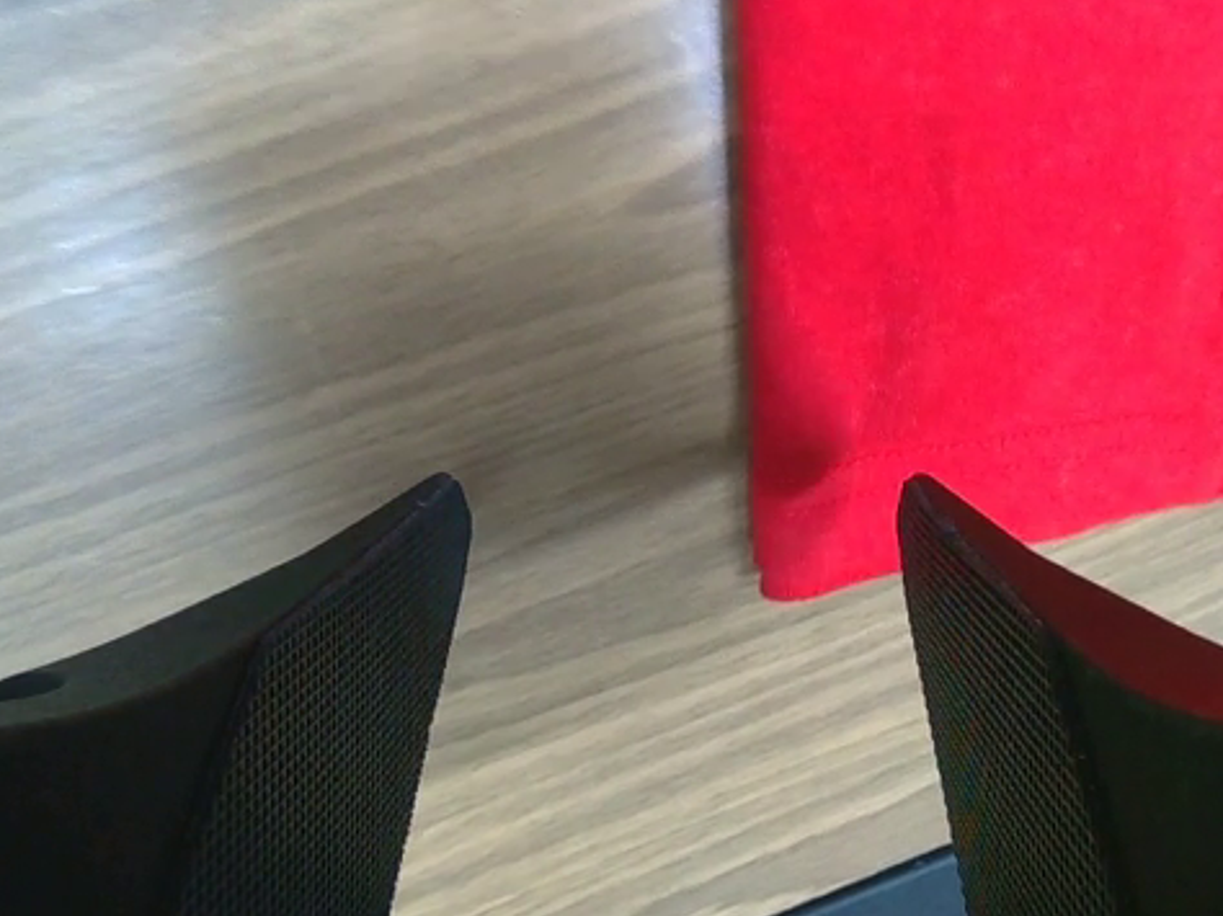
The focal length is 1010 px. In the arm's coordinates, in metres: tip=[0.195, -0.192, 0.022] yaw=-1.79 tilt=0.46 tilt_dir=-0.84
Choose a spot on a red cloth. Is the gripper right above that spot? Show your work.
Red cloth: at (1139, 42)
Going straight down, the gripper lands at: (658, 456)
Gap right in the picture ≈ 0.069 m
Gap up in the picture ≈ 0.061 m
Picture right, in the arm's axes = (cos(yaw), sin(yaw)) = (cos(-1.79), sin(-1.79)) = (-0.217, -0.976)
Picture up, in the arm's axes = (-sin(yaw), cos(yaw)) = (0.976, -0.217)
Move = gap right × picture right + gap up × picture up = 0.069 × (-0.217, -0.976) + 0.061 × (0.976, -0.217) = (0.045, -0.081) m
Target = tip + move = (0.195, -0.192) + (0.045, -0.081) = (0.240, -0.273) m
Length of the move = √(0.045² + (-0.081)²) = 0.093 m
Lined up (within 0.02 m)? 0.093 ≥ 0.02, so no
